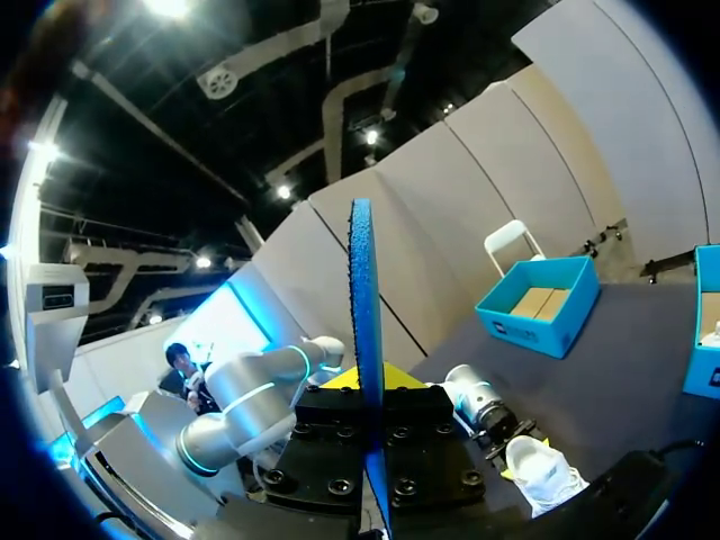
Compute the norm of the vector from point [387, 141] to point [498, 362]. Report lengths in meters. Somewhere around 5.808 meters.
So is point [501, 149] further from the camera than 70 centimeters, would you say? yes
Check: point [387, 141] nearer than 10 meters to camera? yes
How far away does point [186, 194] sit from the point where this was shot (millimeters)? Point [186, 194] sits about 3335 millimeters away.
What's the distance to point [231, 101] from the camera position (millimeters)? Looks like 2451 millimeters.
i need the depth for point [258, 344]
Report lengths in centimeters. The camera is 177.7 centimeters from point [258, 344].
